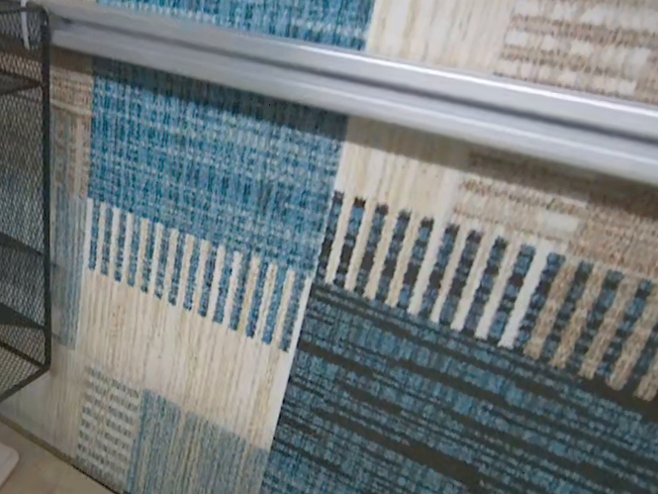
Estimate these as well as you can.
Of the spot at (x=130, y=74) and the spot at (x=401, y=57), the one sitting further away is the spot at (x=130, y=74).
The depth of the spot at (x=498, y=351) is 467 millimetres.
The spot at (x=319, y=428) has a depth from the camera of 526 millimetres.
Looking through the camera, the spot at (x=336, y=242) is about 495 millimetres away.
